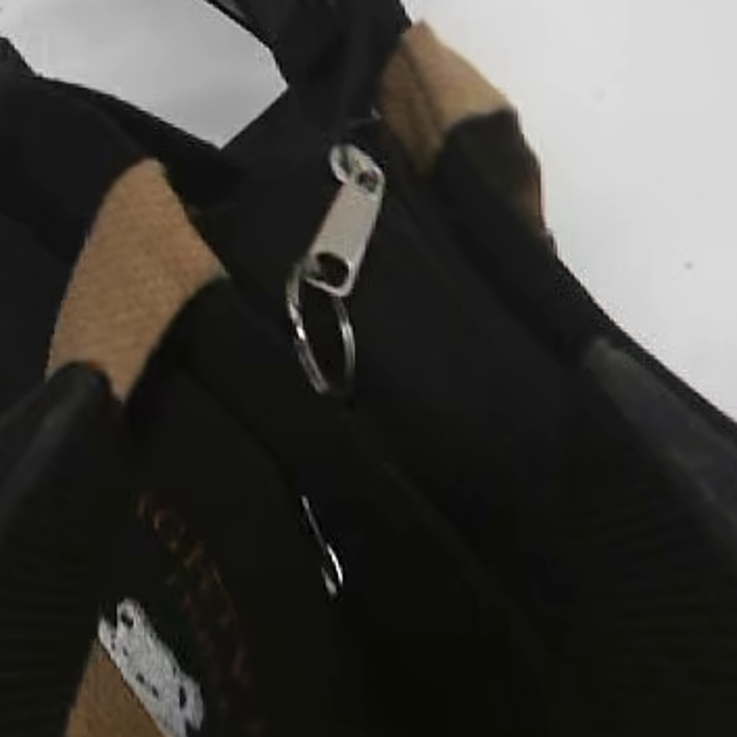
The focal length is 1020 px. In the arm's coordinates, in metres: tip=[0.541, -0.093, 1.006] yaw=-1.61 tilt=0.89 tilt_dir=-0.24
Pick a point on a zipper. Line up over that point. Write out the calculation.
Zipper: at (337, 241)
Where the gripper would land: (231, 553)
Offset right in the image ≈ 0.010 m
Offset up in the image ≈ 0.048 m
Image right, in the arm's axes = (cos(yaw), sin(yaw)) = (cos(-1.61), sin(-1.61)) = (-0.039, -0.999)
Image up, in the arm's axes = (-sin(yaw), cos(yaw)) = (0.999, -0.039)
Move = offset right · image right + offset up · image up = 0.010 · (-0.039, -0.999) + 0.048 · (0.999, -0.039) = (0.048, -0.012) m
Target = tip + move = (0.541, -0.093) + (0.048, -0.012) = (0.589, -0.105) m
Distance to move = √(0.048² + (-0.012)²) = 0.049 m
Already lined up (within 0.02 m)? 0.049 ≥ 0.02, so no
